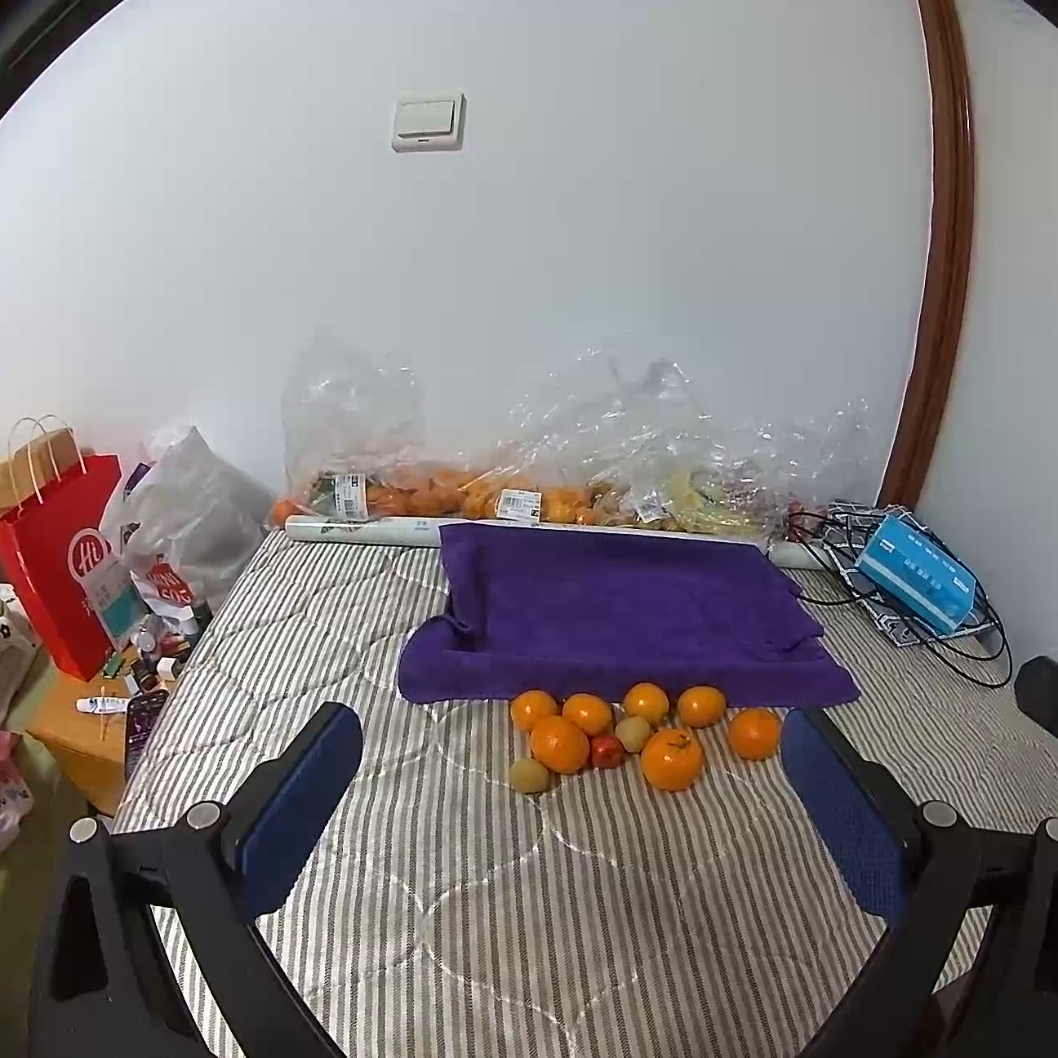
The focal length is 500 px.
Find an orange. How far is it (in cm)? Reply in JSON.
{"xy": [561, 746], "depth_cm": 31.7}
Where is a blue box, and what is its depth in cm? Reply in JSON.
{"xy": [900, 558], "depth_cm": 50.0}
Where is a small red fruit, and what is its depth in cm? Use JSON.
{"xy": [606, 750], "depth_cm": 32.9}
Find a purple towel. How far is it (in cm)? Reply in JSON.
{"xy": [565, 614], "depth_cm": 47.6}
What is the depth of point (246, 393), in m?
0.571
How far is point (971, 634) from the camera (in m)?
0.507
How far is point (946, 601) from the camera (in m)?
0.469
